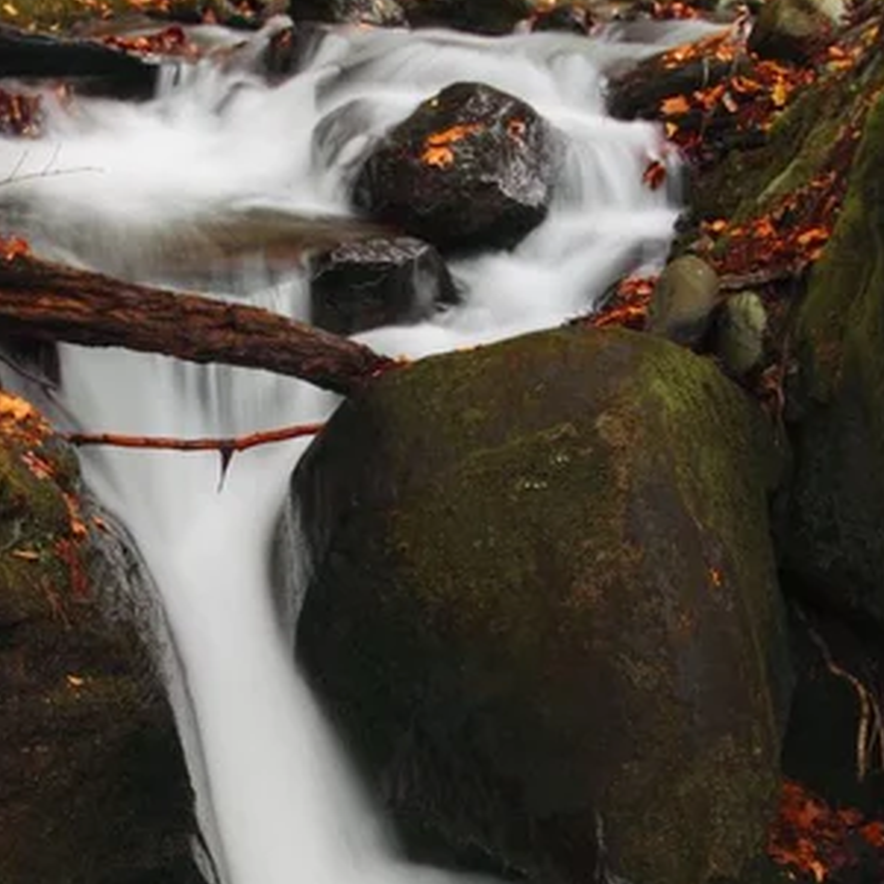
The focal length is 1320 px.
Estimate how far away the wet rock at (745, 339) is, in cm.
539.8
